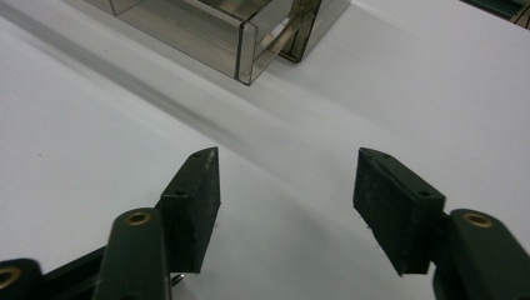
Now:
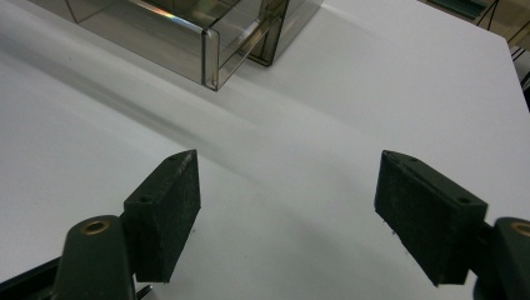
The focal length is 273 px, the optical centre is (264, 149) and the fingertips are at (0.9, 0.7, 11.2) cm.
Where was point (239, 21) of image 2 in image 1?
[272, 17]
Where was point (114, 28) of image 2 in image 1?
[150, 21]
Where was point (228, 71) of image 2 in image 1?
[258, 67]
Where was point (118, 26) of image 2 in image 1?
[154, 20]
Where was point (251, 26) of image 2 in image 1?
[284, 22]
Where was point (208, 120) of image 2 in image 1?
[237, 115]
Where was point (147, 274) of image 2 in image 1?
[180, 265]
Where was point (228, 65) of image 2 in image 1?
[258, 61]
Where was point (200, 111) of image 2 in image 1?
[229, 106]
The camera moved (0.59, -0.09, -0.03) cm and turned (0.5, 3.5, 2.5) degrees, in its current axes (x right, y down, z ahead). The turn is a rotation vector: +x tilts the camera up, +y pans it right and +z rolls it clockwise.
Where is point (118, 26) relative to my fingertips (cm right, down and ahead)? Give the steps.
Same point in image 1: (154, 20)
Lens distortion: small, but the point shifts too little to triangulate reliably
Depth ≈ 12.0 cm
Right of the camera = (x - centre x) · depth / focal length = (118 - 264) · 12.0 / 273 = -6.4 cm
Down from the camera = (y - centre y) · depth / focal length = (26 - 149) · 12.0 / 273 = -5.4 cm
Offset = (right, down, depth) - fingertips = (-6.4, -5.4, 12.0) - (0.9, 0.7, 11.2) = (-7.3, -6.1, 0.8) cm
Between the fingers? no
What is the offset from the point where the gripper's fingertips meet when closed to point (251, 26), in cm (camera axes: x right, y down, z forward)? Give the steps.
Same point in image 1: (284, 22)
Lens distortion: small
Without the rotation = (284, 22) rotated by (-0.5, -3.5, -2.5) degrees = (262, 25)
Parallax in x = 262 - 251 = 11 px
Pixels from centre = 262 - 264 = -2 px
Depth = (focal length · move right - pixels from centre · move ahead) / parallax = (273 · 0.59 - (-2) · (-0.03)) / 11 = (161.07 - 0.06) / 11 = 161.01 / 11 = 14.6 cm
Right of the camera = (x - centre x) · depth / focal length = (251 - 264) · 14.6 / 273 = -0.7 cm
Down from the camera = (y - centre y) · depth / focal length = (26 - 149) · 14.6 / 273 = -6.6 cm
Offset = (right, down, depth) - fingertips = (-0.7, -6.6, 14.6) - (0.9, 0.7, 11.2) = (-1.6, -7.3, 3.4) cm
Between the fingers? no
